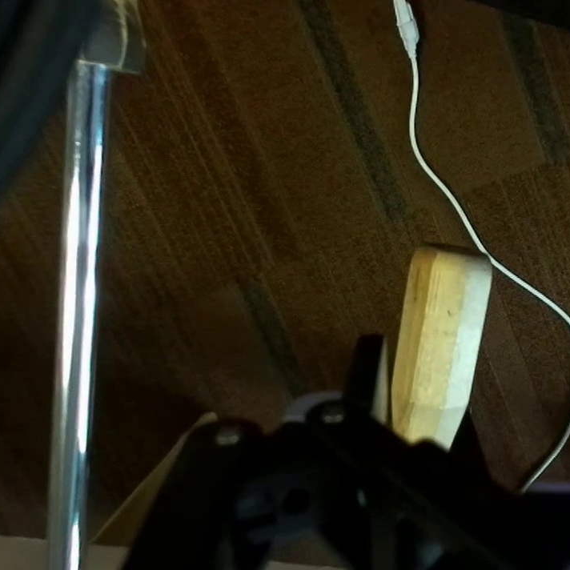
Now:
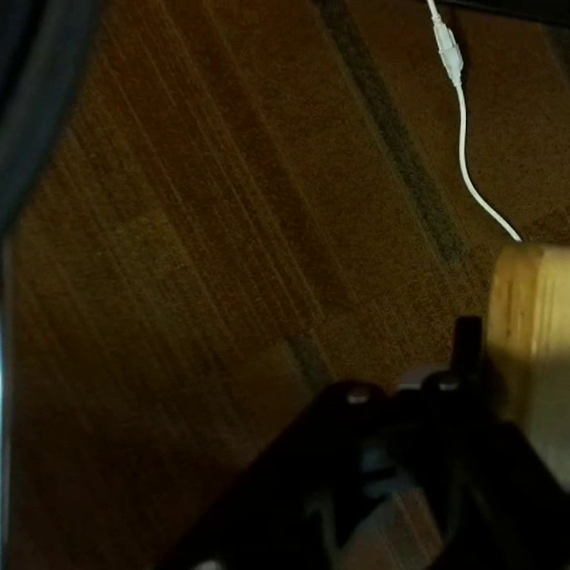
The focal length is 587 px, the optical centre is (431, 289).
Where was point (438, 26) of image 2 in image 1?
[398, 2]
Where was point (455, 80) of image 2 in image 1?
[411, 52]
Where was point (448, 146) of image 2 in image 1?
[399, 113]
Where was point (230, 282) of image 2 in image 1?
[184, 224]
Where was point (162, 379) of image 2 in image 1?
[114, 311]
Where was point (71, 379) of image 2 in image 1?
[24, 305]
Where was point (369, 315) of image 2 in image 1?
[316, 264]
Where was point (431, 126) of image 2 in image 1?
[384, 92]
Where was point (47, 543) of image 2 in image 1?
out of view
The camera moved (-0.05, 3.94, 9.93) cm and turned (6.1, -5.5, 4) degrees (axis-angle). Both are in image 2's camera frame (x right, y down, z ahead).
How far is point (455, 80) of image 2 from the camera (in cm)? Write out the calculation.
Match in image 1: (411, 52)
Lens distortion: small
Without the rotation = (411, 52) rotated by (-6.1, 5.5, -4) degrees = (453, 122)
Shift in y = 122 - 80 = 42 px
Pixels from centre = 122 - 289 = -167 px
Depth = (focal length × move down - pixels from centre × move ahead) / shift = (587 × 3.94 - (-167) × 9.93) / 42 = (2312.78 - (-1658.31)) / 42 = 3971.09 / 42 = 94.5 cm
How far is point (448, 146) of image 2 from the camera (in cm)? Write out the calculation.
Match in image 1: (399, 113)
Lens distortion: small
Without the rotation = (399, 113) rotated by (-6.1, 5.5, -4) degrees = (446, 180)
Shift in y = 180 - 146 = 34 px
Pixels from centre = 180 - 289 = -109 px
Depth = (focal length × move down - pixels from centre × move ahead) / shift = (587 × 3.94 - (-109) × 9.93) / 34 = (2312.78 - (-1082.37)) / 34 = 3395.15 / 34 = 99.9 cm
